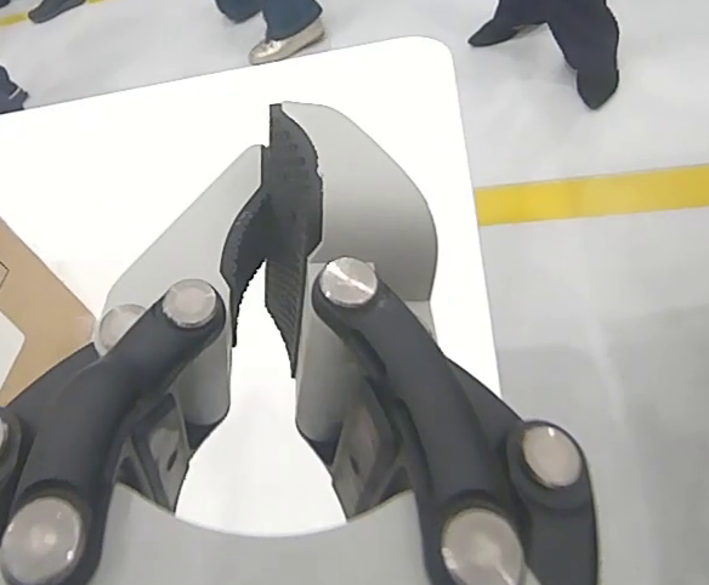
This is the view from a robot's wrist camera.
**The spot at pixel 562,386 is how far from the camera? Tell me briefly.**
Approximately 0.991 m.

**So how far away from us is the spot at pixel 146,3 in this picture? Tell me briefly.**
I'd say 1.901 m.

**Could you work out the distance between the spot at pixel 60,160 and the spot at pixel 529,498? Tell me briefly.**
Straight line: 0.568 m.

**Camera-to-spot at pixel 595,242 range? Tell me briefly.**
About 1.105 m from the camera.

**Estimate the depth separation of the spot at pixel 625,398 relative to the spot at pixel 60,160. Tell me briefly.**
Estimated 0.438 m.

**Between the spot at pixel 495,209 and the spot at pixel 529,498, what's closest to the camera? Tell me briefly.**
Should be the spot at pixel 529,498.

**How far are the spot at pixel 146,3 and the spot at pixel 595,242 from each other? Tell me briefly.**
It's about 1.724 m.

